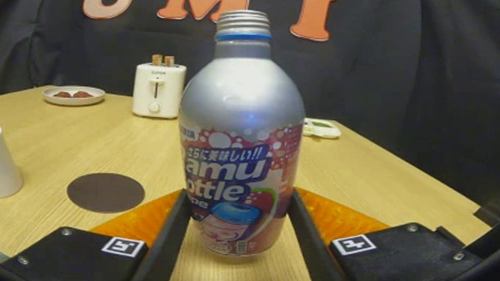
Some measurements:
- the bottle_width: 5.9 centimeters.
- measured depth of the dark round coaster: 25.5 centimeters.
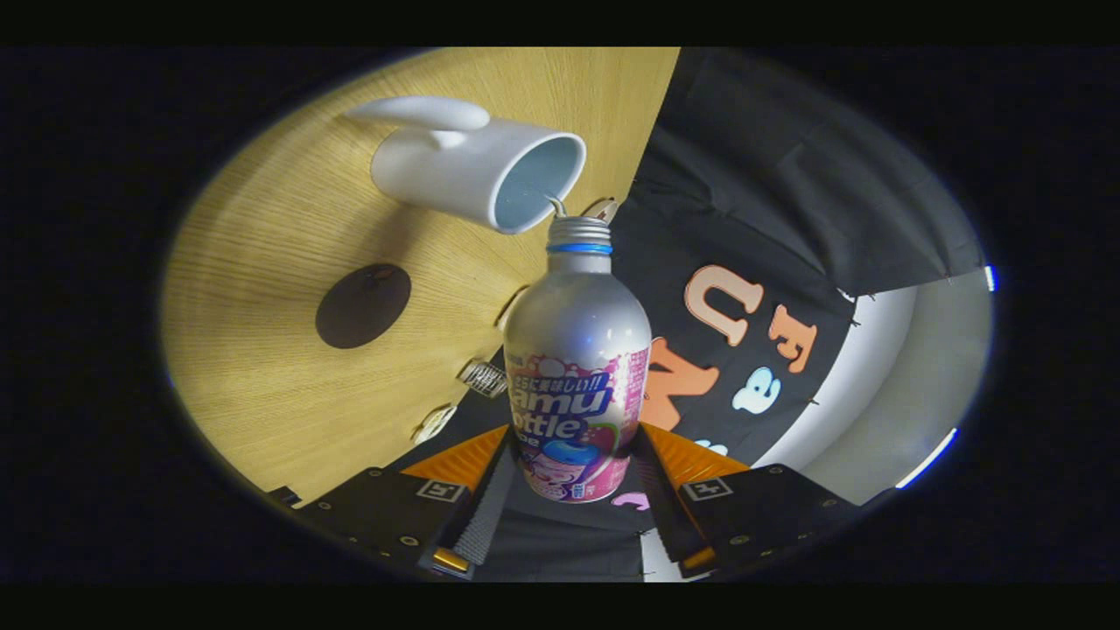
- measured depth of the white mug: 9.9 centimeters.
